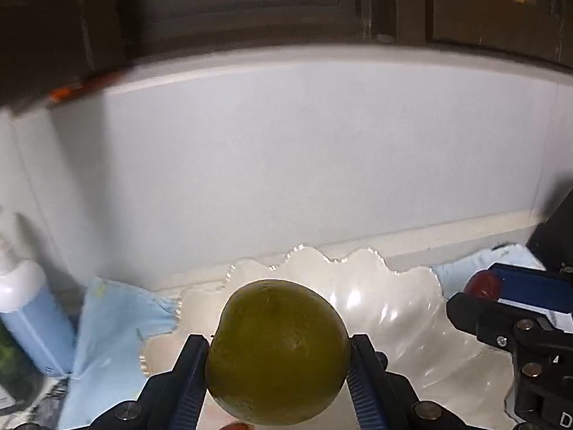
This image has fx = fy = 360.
Suppose we store range-from-camera for the large green-yellow fruit at (279, 350) and the dish soap bottle at (20, 295). Which gets the minimum of the two ranges, the dish soap bottle at (20, 295) or the large green-yellow fruit at (279, 350)?
=> the large green-yellow fruit
From which side should air be blown at the dish soap bottle at (20, 295) to move it away from the photo's middle, left or right?
=> right
Would a person facing the camera see the dish soap bottle at (20, 295) to the left of the large green-yellow fruit at (279, 350)?
=> no
Moving the large green-yellow fruit at (279, 350) and the dish soap bottle at (20, 295) only sideways so that one eclipses the other as seen from the camera, which gets eclipsed, the large green-yellow fruit at (279, 350) or the dish soap bottle at (20, 295)?
=> the dish soap bottle
